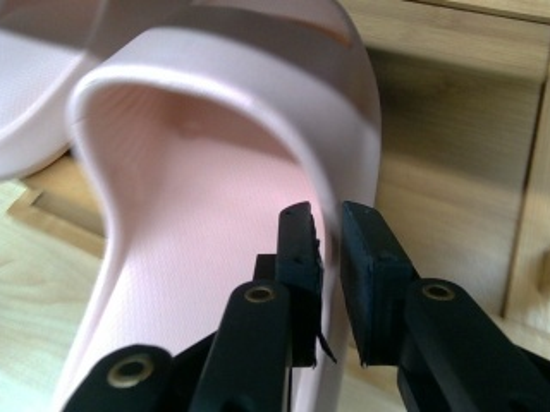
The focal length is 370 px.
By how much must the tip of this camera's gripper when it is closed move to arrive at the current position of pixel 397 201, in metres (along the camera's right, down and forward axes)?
(0.042, -0.008, 0.059)

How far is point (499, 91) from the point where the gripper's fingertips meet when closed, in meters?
0.148

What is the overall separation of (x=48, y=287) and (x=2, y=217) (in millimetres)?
118

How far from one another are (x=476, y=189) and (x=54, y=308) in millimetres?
384

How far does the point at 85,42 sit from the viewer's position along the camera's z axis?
0.211 metres

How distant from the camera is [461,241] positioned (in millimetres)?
156

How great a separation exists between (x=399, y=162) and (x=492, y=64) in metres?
0.087

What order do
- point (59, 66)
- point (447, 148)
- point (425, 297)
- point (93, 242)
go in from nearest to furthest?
point (425, 297) < point (447, 148) < point (59, 66) < point (93, 242)

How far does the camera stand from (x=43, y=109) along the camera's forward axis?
19.0cm

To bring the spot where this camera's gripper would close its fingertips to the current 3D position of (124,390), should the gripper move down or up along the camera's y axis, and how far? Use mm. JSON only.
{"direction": "down", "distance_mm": 19}

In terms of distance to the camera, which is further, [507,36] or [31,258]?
[31,258]

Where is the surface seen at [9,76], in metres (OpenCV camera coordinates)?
(-0.138, -0.068, 0.201)

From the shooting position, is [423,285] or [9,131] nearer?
[423,285]

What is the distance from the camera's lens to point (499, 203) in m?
0.162

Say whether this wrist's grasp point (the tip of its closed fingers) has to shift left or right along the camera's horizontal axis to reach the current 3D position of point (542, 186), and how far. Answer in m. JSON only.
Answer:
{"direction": "right", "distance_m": 0.105}

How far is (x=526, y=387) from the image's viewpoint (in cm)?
4.7

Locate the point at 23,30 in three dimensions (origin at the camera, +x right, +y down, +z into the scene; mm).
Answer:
(-144, -101, 221)

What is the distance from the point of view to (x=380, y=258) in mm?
72

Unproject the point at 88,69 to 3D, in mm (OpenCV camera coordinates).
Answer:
(-100, -73, 205)

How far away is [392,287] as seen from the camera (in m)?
0.072

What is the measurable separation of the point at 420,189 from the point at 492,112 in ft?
0.204

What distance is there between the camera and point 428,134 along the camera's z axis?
186 mm

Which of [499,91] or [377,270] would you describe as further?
[499,91]

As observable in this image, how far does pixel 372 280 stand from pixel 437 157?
12.8 centimetres

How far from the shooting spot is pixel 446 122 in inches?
7.39

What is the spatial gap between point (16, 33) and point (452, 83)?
248 mm

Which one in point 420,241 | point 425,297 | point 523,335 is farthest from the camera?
point 420,241
